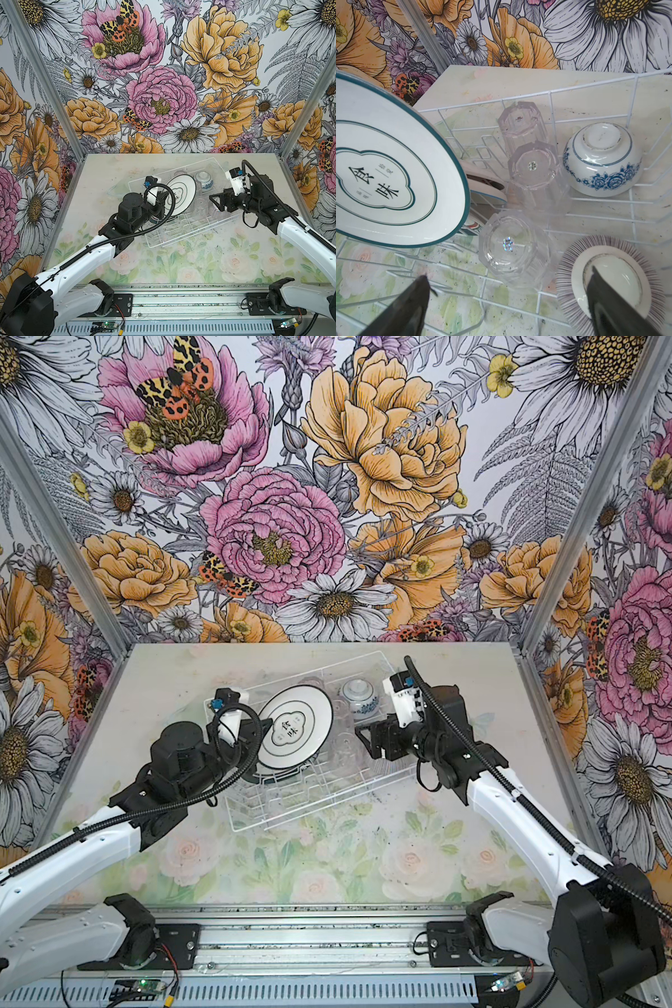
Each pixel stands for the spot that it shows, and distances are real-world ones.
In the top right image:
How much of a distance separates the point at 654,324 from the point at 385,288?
1.353 feet

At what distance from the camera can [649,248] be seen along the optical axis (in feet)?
0.78

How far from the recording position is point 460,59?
734mm

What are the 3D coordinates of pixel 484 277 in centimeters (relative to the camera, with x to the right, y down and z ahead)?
(-3.1, 16.2, 28.9)

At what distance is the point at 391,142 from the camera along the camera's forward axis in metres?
0.15

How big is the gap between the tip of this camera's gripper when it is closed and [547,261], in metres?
0.12

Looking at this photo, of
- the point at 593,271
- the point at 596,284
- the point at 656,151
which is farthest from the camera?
the point at 656,151

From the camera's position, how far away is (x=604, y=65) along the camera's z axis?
1.466 ft

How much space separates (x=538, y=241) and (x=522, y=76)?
1.553ft

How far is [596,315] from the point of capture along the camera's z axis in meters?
0.08

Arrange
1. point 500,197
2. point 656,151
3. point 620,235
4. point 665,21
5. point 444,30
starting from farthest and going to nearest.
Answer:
1. point 444,30
2. point 665,21
3. point 656,151
4. point 620,235
5. point 500,197

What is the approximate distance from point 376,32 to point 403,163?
2.178 ft

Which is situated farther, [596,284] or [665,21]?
[665,21]

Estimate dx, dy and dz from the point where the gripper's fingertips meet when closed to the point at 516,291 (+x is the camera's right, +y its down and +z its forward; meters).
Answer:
(0.017, 0.114, 0.174)

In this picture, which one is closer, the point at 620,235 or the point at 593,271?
the point at 593,271

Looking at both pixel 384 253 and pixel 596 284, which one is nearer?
pixel 596 284

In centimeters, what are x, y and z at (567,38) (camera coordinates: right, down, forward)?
(14.8, -28.0, 45.1)

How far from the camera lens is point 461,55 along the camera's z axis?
0.71 metres

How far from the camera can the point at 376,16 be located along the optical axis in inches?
23.72

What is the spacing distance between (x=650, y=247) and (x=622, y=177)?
0.09 metres

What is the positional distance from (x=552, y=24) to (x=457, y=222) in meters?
0.47

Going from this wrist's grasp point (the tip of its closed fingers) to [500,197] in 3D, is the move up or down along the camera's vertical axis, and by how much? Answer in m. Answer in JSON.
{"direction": "up", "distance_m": 0.021}

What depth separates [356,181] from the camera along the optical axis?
186 mm

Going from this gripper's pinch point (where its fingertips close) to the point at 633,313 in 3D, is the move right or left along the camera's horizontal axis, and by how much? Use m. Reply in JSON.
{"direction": "right", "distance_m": 0.045}

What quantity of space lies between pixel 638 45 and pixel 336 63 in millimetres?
765

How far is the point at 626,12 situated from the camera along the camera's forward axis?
35.7cm

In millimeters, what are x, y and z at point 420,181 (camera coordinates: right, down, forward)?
(-76, 12, 173)
